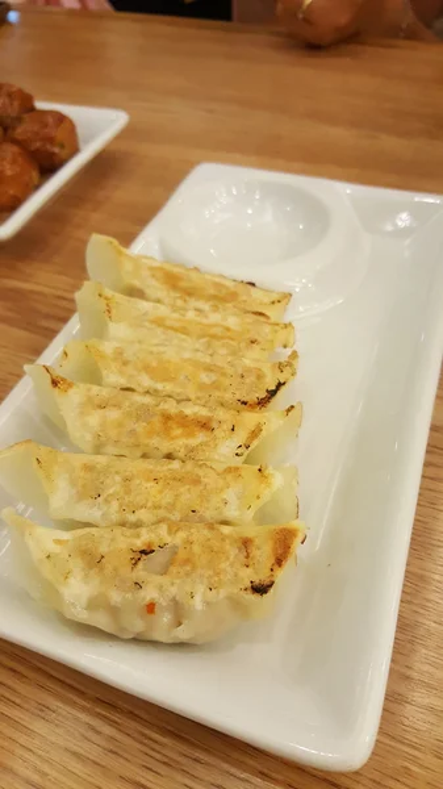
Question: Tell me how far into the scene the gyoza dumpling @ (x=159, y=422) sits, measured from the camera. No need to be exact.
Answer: 328 mm

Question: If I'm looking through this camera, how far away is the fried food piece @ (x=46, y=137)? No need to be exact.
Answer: 487 mm

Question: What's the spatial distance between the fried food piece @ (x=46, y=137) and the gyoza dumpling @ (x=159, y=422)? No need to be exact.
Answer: 217 mm

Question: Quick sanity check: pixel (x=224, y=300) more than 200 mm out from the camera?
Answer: yes

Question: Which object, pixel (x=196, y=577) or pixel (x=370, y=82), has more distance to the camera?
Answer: pixel (x=370, y=82)

